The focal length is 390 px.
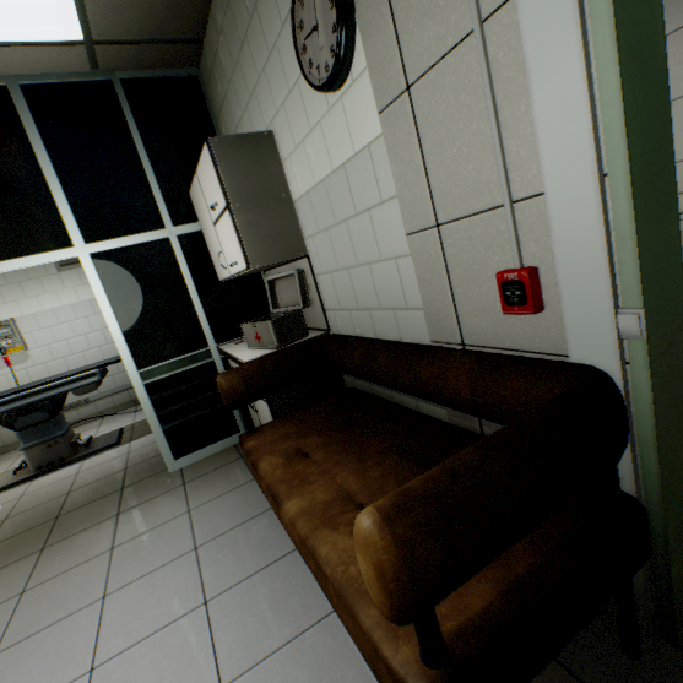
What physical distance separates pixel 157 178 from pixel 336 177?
2127 millimetres

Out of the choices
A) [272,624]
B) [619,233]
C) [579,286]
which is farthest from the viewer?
[272,624]

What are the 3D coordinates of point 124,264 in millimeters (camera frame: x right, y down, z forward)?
(-1812, -644, 3363)

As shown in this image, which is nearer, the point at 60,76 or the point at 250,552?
the point at 250,552

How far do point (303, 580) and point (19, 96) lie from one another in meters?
3.83

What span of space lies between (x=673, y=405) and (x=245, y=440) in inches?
79.0

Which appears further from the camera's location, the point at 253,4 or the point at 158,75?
the point at 158,75

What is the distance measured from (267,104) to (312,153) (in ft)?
1.99

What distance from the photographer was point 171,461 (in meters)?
3.59

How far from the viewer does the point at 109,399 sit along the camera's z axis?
6.54 meters

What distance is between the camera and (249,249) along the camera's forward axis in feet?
8.33

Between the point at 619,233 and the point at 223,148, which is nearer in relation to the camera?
the point at 619,233

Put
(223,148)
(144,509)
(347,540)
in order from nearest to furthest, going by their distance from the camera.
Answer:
1. (347,540)
2. (223,148)
3. (144,509)

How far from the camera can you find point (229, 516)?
8.58ft

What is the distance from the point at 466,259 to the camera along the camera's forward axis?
143 centimetres

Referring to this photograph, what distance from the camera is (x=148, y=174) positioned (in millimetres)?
3369

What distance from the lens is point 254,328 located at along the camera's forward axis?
2.81 meters

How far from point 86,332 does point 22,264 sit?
369cm

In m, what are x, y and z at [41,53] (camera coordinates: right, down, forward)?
(-2.07, -1.98, 2.82)

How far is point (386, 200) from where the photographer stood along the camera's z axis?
1.74 metres

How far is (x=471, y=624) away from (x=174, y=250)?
346 cm

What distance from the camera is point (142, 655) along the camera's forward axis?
1.74 metres

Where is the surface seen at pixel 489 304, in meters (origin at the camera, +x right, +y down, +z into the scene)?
(0.54, -0.13, 1.40)
